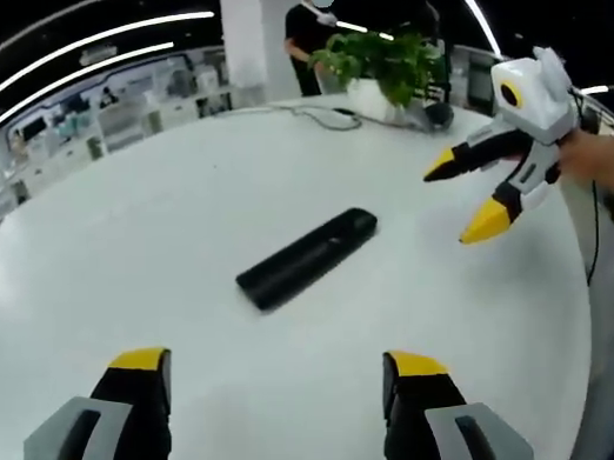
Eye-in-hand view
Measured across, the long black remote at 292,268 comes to 3.8 cm.
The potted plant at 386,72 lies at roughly 50.0 cm from the camera.
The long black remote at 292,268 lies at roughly 19.9 cm from the camera.
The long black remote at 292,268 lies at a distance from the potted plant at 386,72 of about 58.3 cm.
